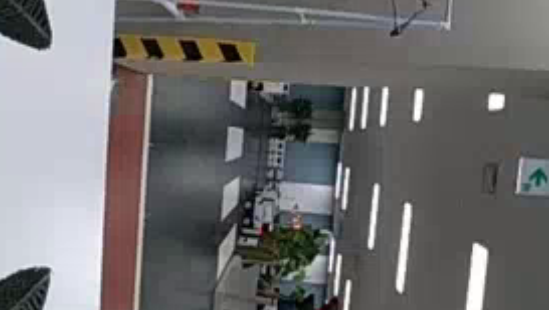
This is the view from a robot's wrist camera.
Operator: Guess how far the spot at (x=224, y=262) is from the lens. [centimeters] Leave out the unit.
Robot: 715.6
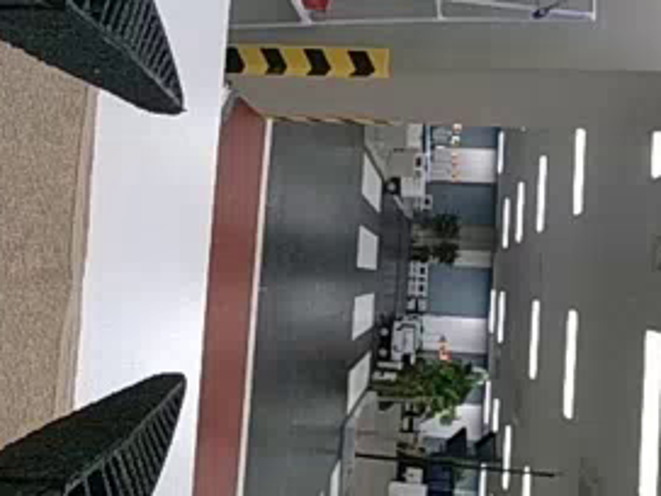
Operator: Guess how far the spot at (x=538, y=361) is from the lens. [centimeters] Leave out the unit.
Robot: 766.1
